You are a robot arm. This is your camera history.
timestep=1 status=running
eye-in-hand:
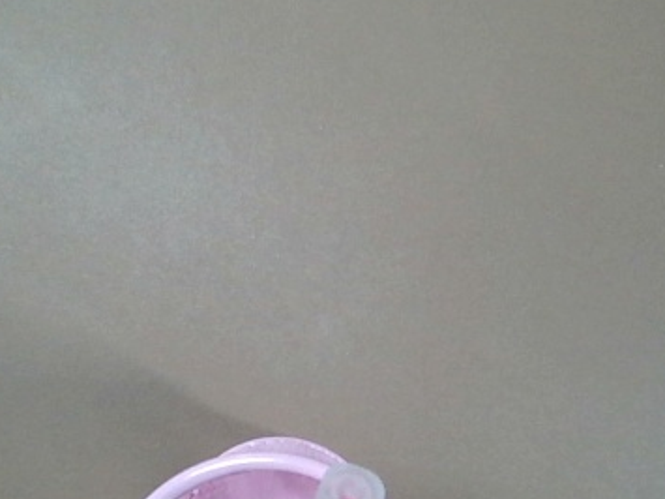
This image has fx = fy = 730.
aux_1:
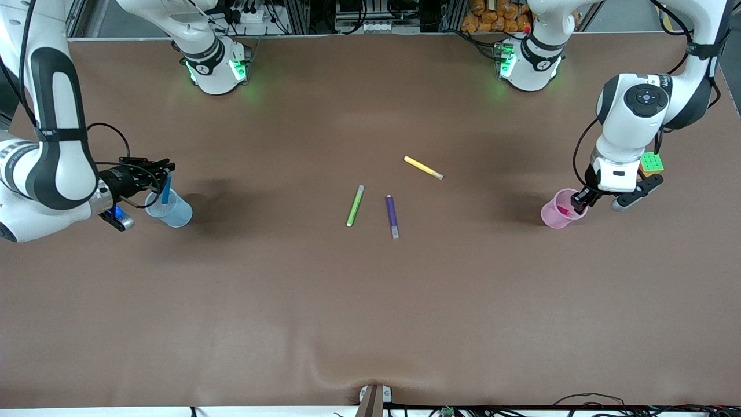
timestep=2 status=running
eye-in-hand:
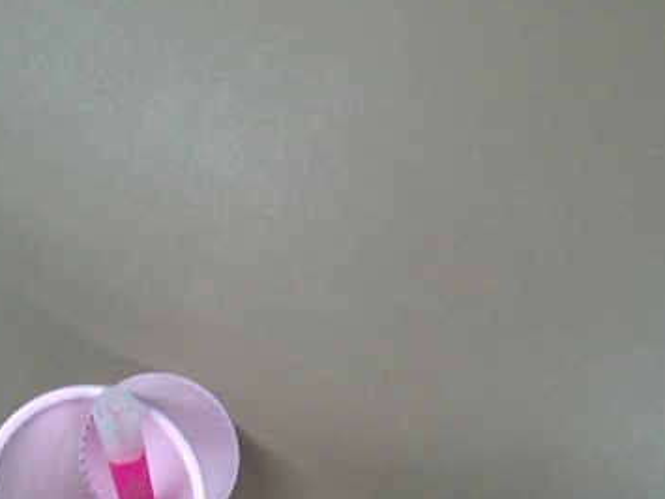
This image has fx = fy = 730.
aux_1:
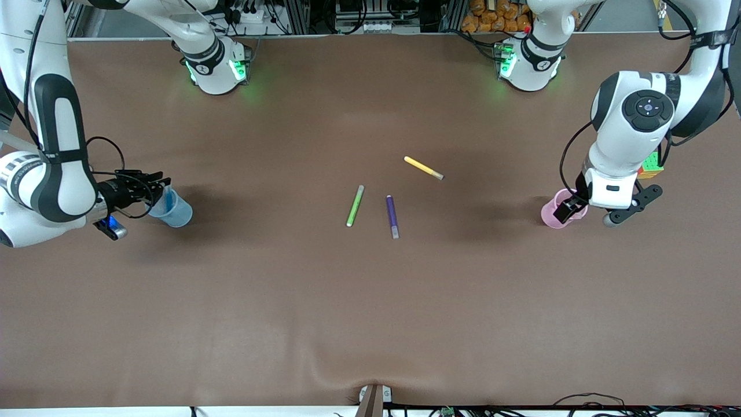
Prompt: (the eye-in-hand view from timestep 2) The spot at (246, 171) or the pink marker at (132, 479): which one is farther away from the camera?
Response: My answer is the spot at (246, 171).

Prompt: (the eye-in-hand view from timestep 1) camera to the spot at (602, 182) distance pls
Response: I'd say 300 millimetres.

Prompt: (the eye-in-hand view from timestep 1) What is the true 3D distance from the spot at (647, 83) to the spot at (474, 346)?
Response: The distance is about 131 millimetres.

